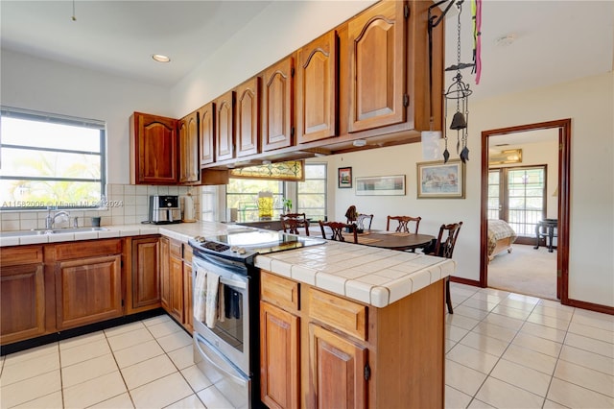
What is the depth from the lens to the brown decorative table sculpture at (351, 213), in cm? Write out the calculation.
Opposite edges: (351, 205), (351, 223)
Real size across the line of sight: about 23.4 cm
Apparent size = 223 - 205 = 18 px
Focal length: about 280 px
Distance from the camera = focal length * real size / apparent size = 280 * 23.4 / 18 = 364.0 cm
